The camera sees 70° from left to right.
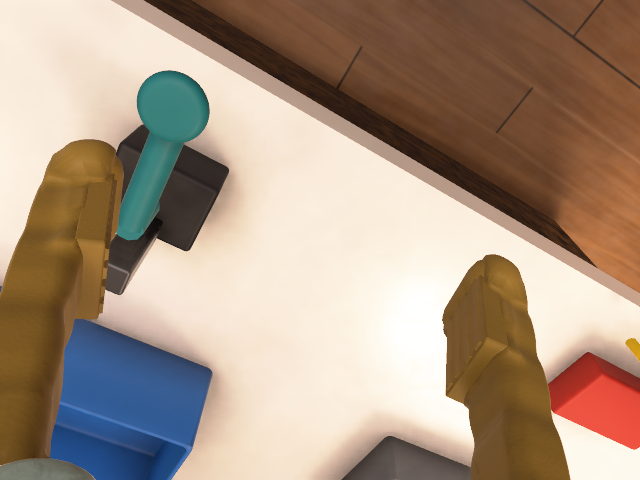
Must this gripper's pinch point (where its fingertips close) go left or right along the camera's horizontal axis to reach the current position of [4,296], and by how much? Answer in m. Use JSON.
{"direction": "left", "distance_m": 0.046}

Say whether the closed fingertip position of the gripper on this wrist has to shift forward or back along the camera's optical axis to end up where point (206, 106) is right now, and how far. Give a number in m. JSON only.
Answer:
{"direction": "forward", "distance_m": 0.031}

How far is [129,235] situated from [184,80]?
82 millimetres

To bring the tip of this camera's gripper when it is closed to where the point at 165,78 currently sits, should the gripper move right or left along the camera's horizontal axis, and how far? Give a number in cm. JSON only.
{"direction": "left", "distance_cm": 4.8}

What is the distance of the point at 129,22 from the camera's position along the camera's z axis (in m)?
0.253

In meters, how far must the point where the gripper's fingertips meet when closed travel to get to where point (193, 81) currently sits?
0.075

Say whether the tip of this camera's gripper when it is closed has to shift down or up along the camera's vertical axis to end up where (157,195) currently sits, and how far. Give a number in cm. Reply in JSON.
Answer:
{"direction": "up", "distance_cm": 2.0}

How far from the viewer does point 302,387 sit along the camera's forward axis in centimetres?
40.2

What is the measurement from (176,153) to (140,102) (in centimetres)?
2.9

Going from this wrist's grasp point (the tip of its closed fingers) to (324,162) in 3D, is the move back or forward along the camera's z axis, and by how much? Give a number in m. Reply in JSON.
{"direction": "forward", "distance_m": 0.158}

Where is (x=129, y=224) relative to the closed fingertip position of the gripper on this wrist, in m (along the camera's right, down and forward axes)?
(-0.079, -0.007, 0.066)

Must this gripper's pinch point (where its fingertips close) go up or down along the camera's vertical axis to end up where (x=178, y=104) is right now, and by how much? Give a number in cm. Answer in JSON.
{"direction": "up", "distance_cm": 4.9}

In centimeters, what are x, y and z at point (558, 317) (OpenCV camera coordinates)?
(18.8, 6.1, 35.9)

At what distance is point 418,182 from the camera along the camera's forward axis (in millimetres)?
301

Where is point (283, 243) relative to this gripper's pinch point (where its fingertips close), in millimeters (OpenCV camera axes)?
(-20, 2, 190)

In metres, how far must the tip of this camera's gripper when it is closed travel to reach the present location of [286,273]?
0.206

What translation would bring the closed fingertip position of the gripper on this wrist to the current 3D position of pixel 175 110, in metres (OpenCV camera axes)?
(-0.046, -0.047, 0.029)

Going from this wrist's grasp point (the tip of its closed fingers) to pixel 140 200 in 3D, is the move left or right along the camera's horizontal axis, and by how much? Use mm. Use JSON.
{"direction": "left", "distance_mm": 71}

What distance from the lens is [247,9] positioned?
101.9 cm
